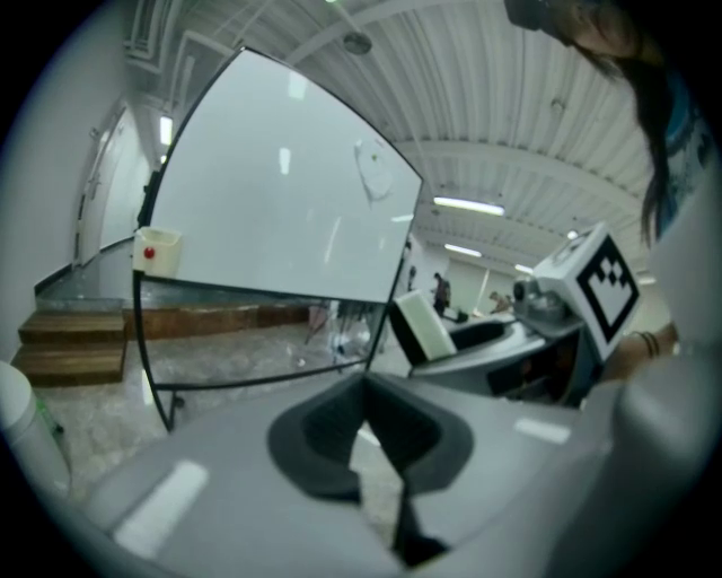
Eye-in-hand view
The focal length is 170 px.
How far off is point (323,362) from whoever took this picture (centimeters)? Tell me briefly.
From the viewpoint of this photo, point (323,362) is 164.6cm away.
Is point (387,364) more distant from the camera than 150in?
no
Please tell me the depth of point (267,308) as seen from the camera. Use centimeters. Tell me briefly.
In camera coordinates, point (267,308) has a depth of 187.3cm.
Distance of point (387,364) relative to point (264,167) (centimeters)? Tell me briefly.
The distance from point (264,167) to point (387,364) is 227.8cm.
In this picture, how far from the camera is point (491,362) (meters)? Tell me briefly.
The depth of point (491,362) is 0.084m.
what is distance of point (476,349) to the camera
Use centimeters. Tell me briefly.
Point (476,349) is at a depth of 10.2cm.
